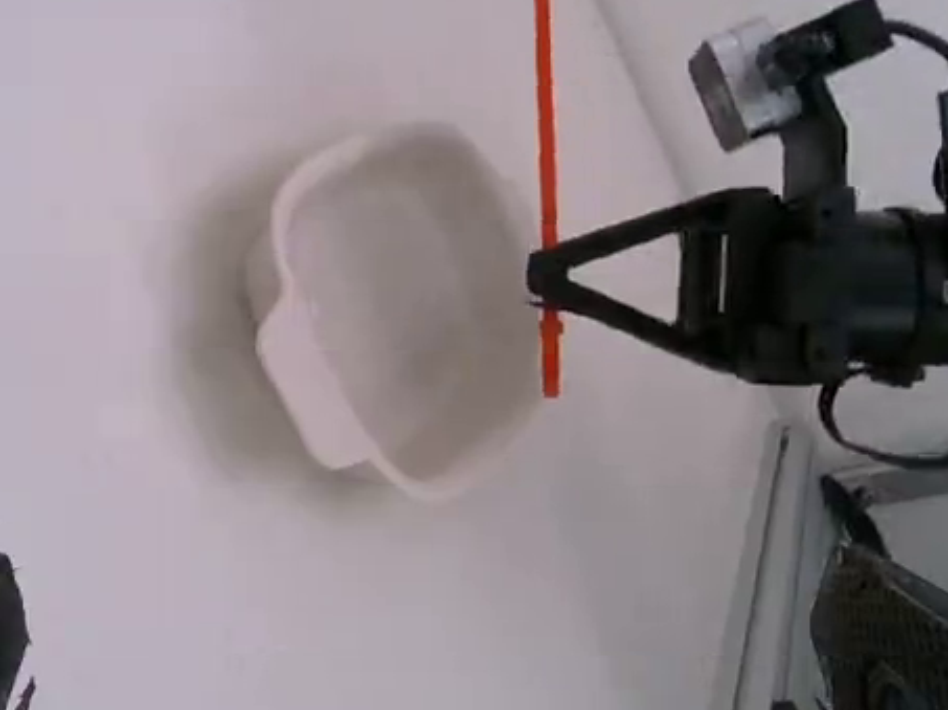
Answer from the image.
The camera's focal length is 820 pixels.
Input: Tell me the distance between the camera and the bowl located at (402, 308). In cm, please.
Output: Roughly 40.1 cm.
